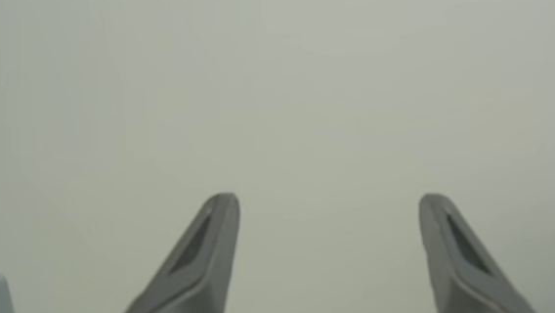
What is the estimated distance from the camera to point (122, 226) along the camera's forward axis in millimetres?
725

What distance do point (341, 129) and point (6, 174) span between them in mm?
463

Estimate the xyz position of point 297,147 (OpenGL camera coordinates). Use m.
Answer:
(0.031, 0.013, -0.694)

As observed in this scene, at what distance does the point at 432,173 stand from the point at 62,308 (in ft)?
1.971

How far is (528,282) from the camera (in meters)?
0.778

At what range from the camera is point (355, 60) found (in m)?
0.657

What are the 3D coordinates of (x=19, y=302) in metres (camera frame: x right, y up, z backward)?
(-0.384, -0.220, -0.761)

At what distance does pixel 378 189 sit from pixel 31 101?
0.488 m

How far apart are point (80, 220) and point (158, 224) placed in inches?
4.22

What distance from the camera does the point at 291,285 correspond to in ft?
2.504

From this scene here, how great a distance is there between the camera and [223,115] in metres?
0.679

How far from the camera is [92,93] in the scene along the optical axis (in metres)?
0.666

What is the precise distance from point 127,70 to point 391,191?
1.333 ft

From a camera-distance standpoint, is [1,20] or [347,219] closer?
[1,20]

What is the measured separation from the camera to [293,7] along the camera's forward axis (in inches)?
25.02

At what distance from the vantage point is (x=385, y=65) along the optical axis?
2.165ft

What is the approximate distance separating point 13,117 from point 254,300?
1.400 feet

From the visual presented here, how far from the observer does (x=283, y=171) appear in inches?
27.75

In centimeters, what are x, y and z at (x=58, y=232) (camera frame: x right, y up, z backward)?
(-30.9, -10.9, -72.6)
